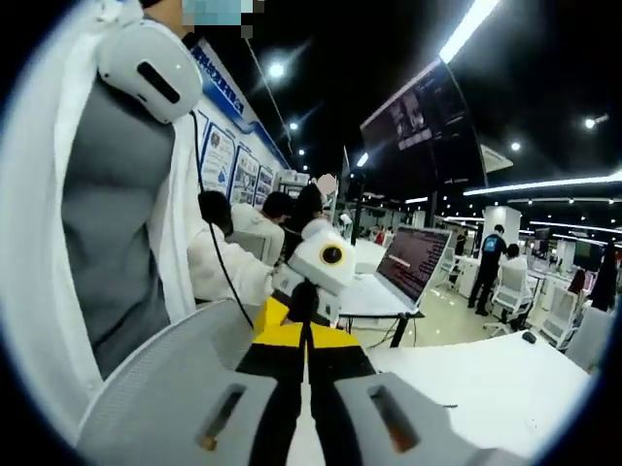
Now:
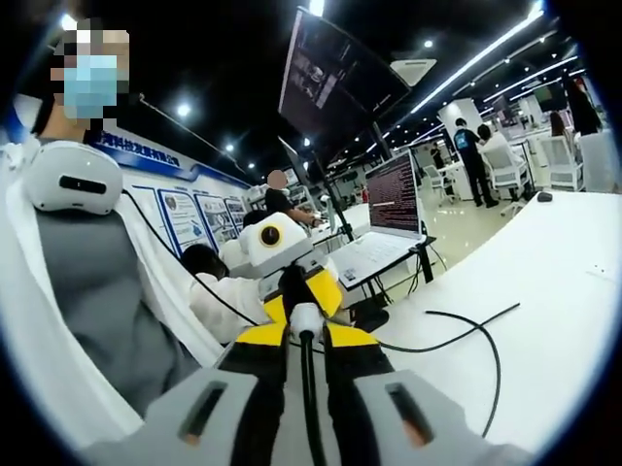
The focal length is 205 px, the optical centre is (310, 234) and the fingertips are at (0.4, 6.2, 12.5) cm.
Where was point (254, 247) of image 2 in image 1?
[307, 252]
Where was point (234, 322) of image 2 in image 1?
[221, 288]
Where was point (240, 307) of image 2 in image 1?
[236, 280]
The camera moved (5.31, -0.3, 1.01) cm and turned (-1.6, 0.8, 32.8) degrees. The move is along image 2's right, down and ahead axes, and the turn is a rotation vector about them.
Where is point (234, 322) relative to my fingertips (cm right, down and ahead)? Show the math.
Same point in image 1: (221, 288)
Lens distortion: too large to triangulate
Depth by eye ~ 29.2 cm
Right of the camera ~ -12.1 cm
Down from the camera ~ 14.2 cm
Offset = (right, down, depth) - fingertips = (-12.1, 14.2, 29.2) - (0.4, 6.2, 12.5) = (-12.5, 8.0, 16.7) cm
Between the fingers? no
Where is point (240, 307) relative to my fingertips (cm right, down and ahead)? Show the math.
Same point in image 1: (236, 280)
Lens distortion: too large to triangulate
Depth by eye ~ 31.1 cm
Right of the camera ~ -11.5 cm
Down from the camera ~ 12.1 cm
Offset = (right, down, depth) - fingertips = (-11.5, 12.1, 31.1) - (0.4, 6.2, 12.5) = (-11.9, 5.9, 18.6) cm
Between the fingers? no
